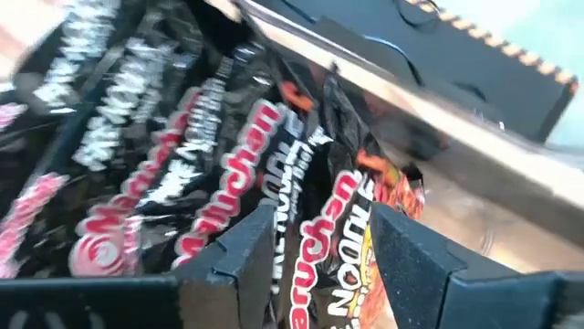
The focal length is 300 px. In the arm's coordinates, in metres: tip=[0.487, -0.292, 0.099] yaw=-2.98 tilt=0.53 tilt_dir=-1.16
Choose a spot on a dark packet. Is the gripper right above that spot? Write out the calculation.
Dark packet: at (333, 289)
Where the gripper would land: (327, 215)
Gap right in the picture ~ 0.002 m
Gap up in the picture ~ -0.031 m
Picture right, in the arm's axes = (cos(yaw), sin(yaw)) = (cos(-2.98), sin(-2.98)) = (-0.987, -0.161)
Picture up, in the arm's axes = (-sin(yaw), cos(yaw)) = (0.161, -0.987)
Move = gap right * picture right + gap up * picture up = 0.002 * (-0.987, -0.161) + (-0.031) * (0.161, -0.987) = (-0.007, 0.030) m
Goal = tip + move = (0.487, -0.292) + (-0.007, 0.030) = (0.480, -0.262) m
Distance to move = sqrt((-0.007)**2 + 0.030**2) = 0.031 m
Lined up (within 0.02 m)? 0.031 >= 0.02, so no
